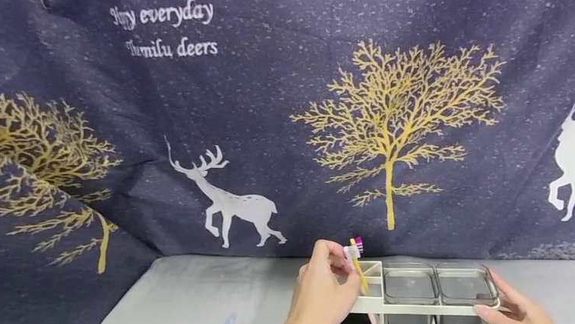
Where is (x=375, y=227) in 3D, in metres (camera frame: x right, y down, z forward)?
(0.157, 0.131, 0.623)

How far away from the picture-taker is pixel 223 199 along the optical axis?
0.63 meters

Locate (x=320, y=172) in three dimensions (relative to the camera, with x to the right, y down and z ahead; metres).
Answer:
(0.048, 0.017, 0.520)

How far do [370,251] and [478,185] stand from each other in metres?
0.24

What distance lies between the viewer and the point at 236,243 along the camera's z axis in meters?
0.68

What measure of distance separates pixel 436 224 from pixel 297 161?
10.97 inches

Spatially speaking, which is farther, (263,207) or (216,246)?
(216,246)

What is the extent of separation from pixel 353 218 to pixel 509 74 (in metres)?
0.34

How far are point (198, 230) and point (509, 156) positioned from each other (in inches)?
21.11

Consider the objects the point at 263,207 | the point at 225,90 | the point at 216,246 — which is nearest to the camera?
the point at 225,90

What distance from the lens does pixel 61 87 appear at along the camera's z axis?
1.734 feet

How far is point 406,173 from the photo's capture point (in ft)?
1.83

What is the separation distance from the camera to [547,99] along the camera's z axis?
1.436ft

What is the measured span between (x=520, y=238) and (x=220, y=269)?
56.8 centimetres

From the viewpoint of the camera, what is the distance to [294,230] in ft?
2.05

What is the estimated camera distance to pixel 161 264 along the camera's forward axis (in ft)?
2.41

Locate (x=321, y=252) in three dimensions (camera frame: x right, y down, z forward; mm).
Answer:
(41, 123, 433)

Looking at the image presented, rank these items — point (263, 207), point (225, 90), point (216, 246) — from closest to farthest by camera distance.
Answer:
point (225, 90)
point (263, 207)
point (216, 246)

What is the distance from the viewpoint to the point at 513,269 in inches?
23.20

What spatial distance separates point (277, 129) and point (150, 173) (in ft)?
0.88

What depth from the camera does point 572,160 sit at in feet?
1.66

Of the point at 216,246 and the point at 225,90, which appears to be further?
the point at 216,246
